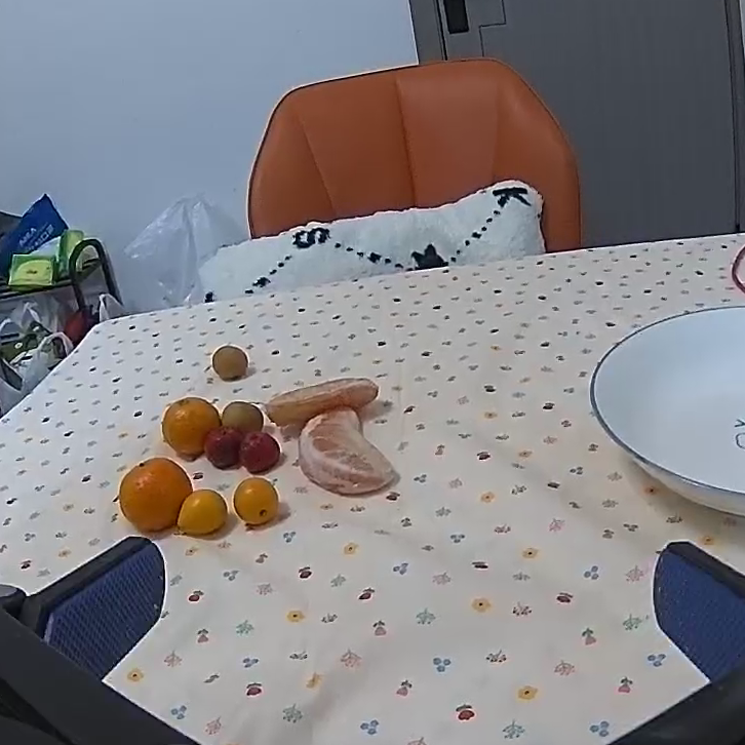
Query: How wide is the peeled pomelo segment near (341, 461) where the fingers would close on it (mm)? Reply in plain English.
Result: The true width of the peeled pomelo segment near (341, 461) is 42 mm.
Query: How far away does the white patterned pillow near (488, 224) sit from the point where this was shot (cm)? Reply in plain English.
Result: Seen from the camera, the white patterned pillow near (488, 224) lies at a depth of 103.8 cm.
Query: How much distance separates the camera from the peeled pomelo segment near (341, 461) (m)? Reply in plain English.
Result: The peeled pomelo segment near (341, 461) has a depth from the camera of 0.425 m.
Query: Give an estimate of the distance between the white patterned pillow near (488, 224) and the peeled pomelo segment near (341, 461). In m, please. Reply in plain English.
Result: The vector from the white patterned pillow near (488, 224) to the peeled pomelo segment near (341, 461) has a length of 0.677 m.
